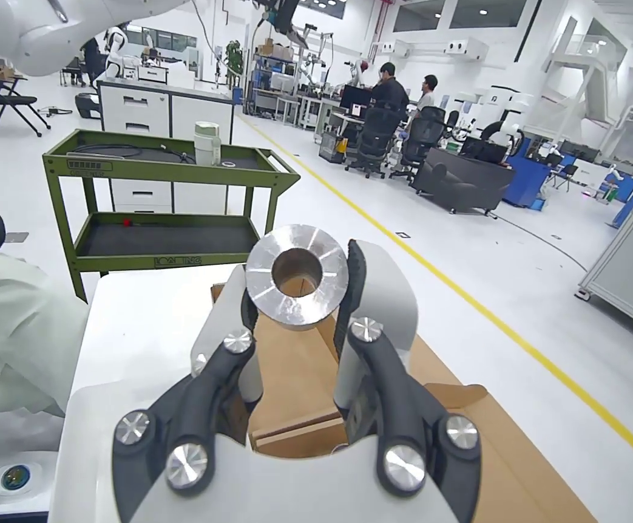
Judging from the image, how far is the spot at (212, 223) from the green cart seen at (167, 202)?
1. 0.82 meters 2. 1.74 meters
=> 1
Which of the green cart seen at (167, 202) and the spot at (429, 350) is at the greater distance from the camera?
1. the spot at (429, 350) 2. the green cart seen at (167, 202)
=> 2
Work out which of the spot at (235, 494) and the spot at (604, 223) is closer to the camera.
1. the spot at (235, 494) 2. the spot at (604, 223)
=> 1
